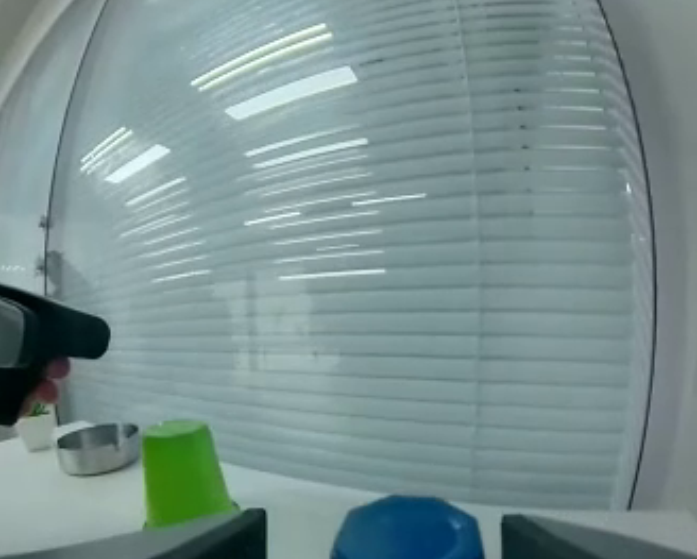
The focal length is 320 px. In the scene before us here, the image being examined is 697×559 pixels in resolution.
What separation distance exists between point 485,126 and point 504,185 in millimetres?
64

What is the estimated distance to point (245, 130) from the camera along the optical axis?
1.331ft

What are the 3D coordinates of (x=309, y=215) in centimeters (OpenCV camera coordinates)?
(-4.2, -6.9, 35.4)

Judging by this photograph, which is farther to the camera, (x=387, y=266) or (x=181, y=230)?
(x=181, y=230)

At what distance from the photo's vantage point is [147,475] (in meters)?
0.165

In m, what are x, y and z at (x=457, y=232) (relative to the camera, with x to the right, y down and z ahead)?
(0.099, -0.045, 0.290)

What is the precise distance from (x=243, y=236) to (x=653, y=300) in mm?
421

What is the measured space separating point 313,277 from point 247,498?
0.728 feet

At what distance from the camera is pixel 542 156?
0.875 ft

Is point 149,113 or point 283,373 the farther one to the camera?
point 149,113

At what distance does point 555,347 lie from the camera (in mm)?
243

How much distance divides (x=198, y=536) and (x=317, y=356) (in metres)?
0.280

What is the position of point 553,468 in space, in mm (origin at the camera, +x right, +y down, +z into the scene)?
(189, 165, 225)

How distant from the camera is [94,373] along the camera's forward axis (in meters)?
0.521

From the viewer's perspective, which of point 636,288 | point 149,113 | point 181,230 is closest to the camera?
point 636,288

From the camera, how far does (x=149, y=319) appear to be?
1.472ft

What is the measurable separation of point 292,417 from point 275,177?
10.84 inches

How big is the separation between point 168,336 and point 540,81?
1.763ft

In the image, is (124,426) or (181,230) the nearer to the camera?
(124,426)

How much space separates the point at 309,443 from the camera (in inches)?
12.78

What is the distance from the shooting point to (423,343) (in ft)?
0.953

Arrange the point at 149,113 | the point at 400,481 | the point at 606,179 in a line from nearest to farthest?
the point at 606,179 → the point at 400,481 → the point at 149,113

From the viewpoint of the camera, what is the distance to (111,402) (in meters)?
0.492
